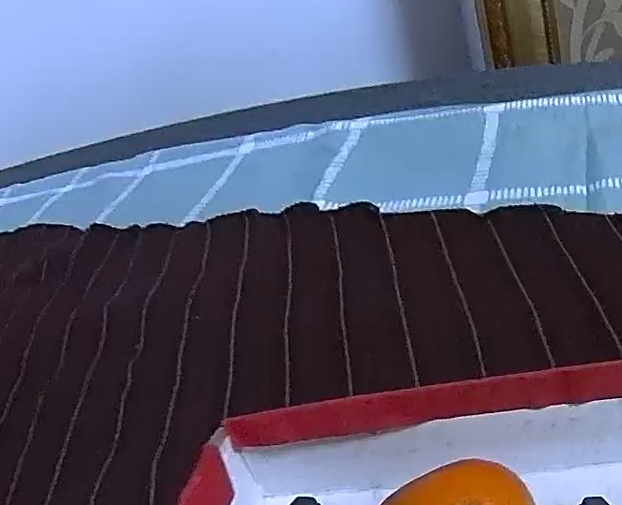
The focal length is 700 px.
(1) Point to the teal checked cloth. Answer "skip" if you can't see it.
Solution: (551,161)
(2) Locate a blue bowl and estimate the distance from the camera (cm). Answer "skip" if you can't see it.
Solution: skip
